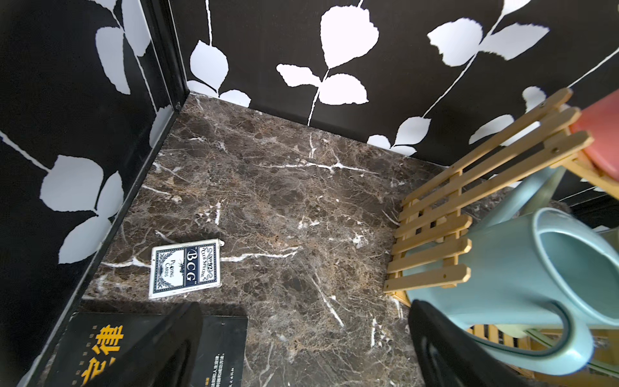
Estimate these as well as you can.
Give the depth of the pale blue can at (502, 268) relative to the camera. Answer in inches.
Somewhere near 9.8 in.
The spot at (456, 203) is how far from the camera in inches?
Around 12.9 in.
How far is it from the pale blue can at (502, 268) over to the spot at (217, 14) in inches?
20.6 in or so.
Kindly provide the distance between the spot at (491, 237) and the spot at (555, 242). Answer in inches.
Estimated: 2.4 in.
